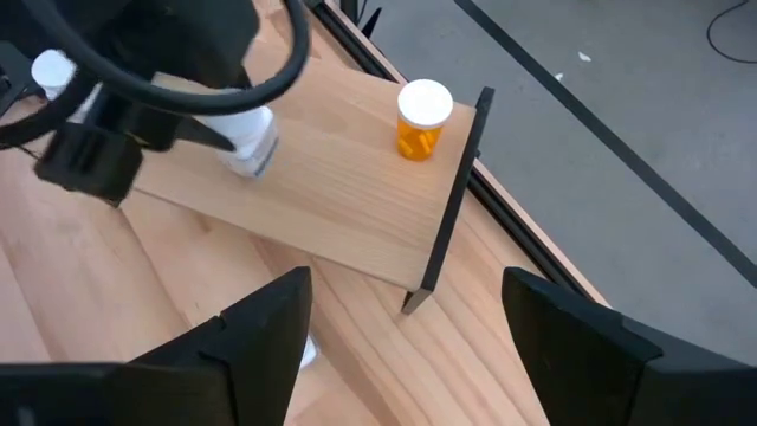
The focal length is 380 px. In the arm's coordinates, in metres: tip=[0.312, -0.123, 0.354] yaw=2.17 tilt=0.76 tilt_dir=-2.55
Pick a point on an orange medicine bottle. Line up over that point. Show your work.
Orange medicine bottle: at (424, 101)
Going straight down, the gripper lands at: (382, 353)
Gap right in the picture ≈ 0.028 m
Gap up in the picture ≈ 0.182 m
Picture right, in the arm's axes = (cos(yaw), sin(yaw)) = (cos(2.17), sin(2.17)) = (-0.564, 0.826)
Picture up, in the arm's axes = (-sin(yaw), cos(yaw)) = (-0.826, -0.564)
Move = gap right · picture right + gap up · picture up = 0.028 · (-0.564, 0.826) + 0.182 · (-0.826, -0.564) = (-0.166, -0.080) m
New position = tip + move = (0.312, -0.123) + (-0.166, -0.080) = (0.146, -0.203) m
Distance to move = √((-0.166)² + (-0.080)²) = 0.184 m
Lined up already (within 0.02 m)? 0.184 ≥ 0.02, so no
